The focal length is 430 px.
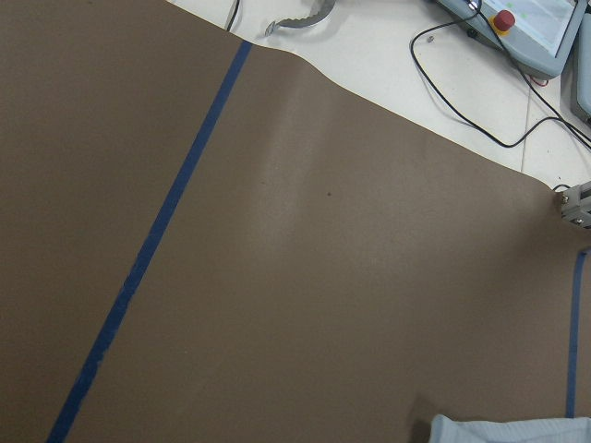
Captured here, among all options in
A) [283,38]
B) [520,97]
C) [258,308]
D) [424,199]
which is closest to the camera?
[258,308]

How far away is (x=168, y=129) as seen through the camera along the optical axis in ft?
1.164

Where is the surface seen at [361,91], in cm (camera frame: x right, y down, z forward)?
(8.6, -17.4, 56.6)

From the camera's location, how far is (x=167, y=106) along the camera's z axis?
1.185 feet

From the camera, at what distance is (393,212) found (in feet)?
1.304

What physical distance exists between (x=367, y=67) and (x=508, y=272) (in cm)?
32.8

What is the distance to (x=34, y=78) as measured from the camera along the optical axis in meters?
0.333

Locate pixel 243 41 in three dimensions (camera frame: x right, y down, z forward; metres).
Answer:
(-0.050, -0.173, 0.406)

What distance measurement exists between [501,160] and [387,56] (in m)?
0.218

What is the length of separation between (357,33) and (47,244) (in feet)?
1.584

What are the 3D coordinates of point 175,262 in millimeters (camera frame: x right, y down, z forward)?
(-90, 29, 322)

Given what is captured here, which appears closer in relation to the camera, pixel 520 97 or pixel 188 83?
pixel 188 83

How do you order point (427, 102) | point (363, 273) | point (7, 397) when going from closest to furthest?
point (7, 397) < point (363, 273) < point (427, 102)

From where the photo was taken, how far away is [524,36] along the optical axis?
0.659 metres

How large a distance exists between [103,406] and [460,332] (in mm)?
288

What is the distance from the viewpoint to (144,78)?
0.363 meters

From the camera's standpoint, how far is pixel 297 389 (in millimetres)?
320

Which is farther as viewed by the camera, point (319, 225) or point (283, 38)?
point (283, 38)

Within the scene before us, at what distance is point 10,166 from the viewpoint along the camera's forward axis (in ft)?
1.009

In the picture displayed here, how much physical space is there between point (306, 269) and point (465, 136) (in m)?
0.375

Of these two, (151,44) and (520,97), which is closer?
(151,44)

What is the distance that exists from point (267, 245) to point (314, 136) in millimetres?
118

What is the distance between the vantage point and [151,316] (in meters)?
0.306
